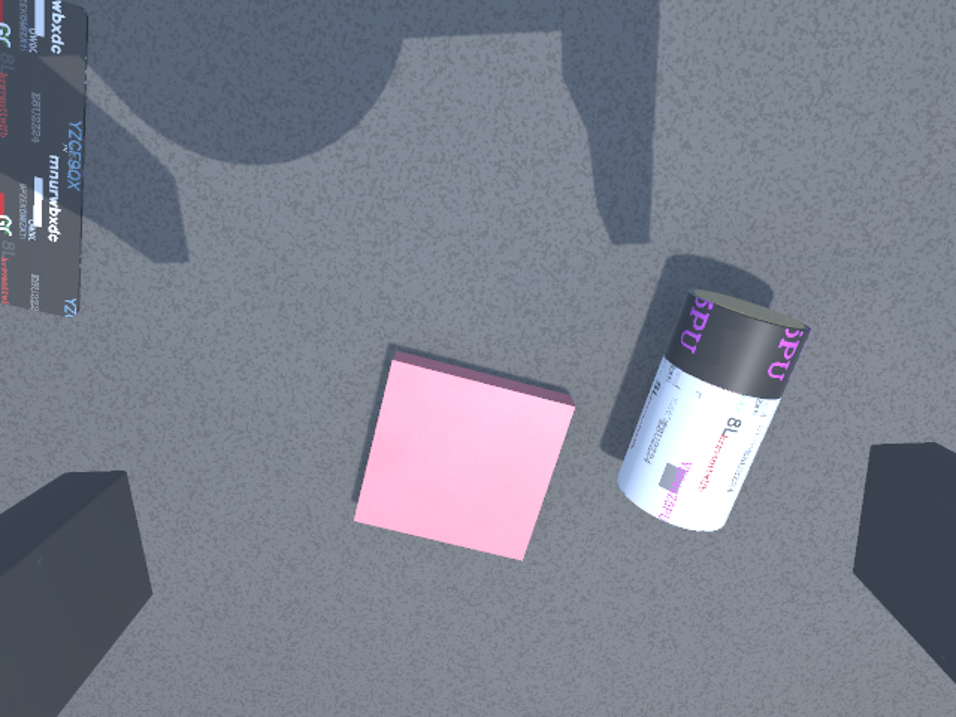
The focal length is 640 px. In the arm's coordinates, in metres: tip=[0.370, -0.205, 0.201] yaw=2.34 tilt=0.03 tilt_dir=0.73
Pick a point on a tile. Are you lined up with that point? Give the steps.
Tile: at (462, 456)
Where the gripper would land: (489, 331)
Offset right in the image ≈ -0.009 m
Offset up in the image ≈ -0.037 m
Image right, in the arm's axes = (cos(yaw), sin(yaw)) = (cos(2.34), sin(2.34)) = (-0.696, 0.718)
Image up, in the arm's axes = (-sin(yaw), cos(yaw)) = (-0.718, -0.696)
Move = offset right × image right + offset up × image up = -0.009 × (-0.696, 0.718) + (-0.037) × (-0.718, -0.696) = (0.033, 0.019) m
New position = tip + move = (0.370, -0.205) + (0.033, 0.019) = (0.403, -0.186) m
Distance to move = √(0.033² + 0.019²) = 0.038 m
Lined up (within 0.02 m)? 0.038 ≥ 0.02, so no
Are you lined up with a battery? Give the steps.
Battery: at (710, 408)
Where the gripper would land: (489, 331)
Offset right in the image ≈ 0.057 m
Offset up in the image ≈ -0.015 m
Image right, in the arm's axes = (cos(yaw), sin(yaw)) = (cos(2.34), sin(2.34)) = (-0.696, 0.718)
Image up, in the arm's axes = (-sin(yaw), cos(yaw)) = (-0.718, -0.696)
Move = offset right × image right + offset up × image up = 0.057 × (-0.696, 0.718) + (-0.015) × (-0.718, -0.696) = (-0.029, 0.051) m
New position = tip + move = (0.370, -0.205) + (-0.029, 0.051) = (0.341, -0.154) m
Distance to move = √((-0.029)² + 0.051²) = 0.059 m
Lined up (within 0.02 m)? 0.059 ≥ 0.02, so no
